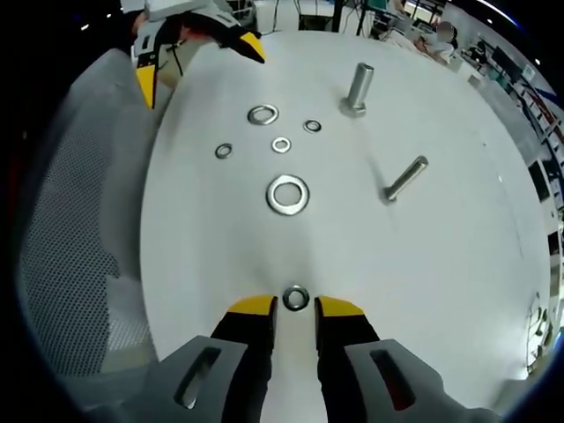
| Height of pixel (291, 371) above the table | 0.00 meters. |
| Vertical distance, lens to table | 0.14 meters. |
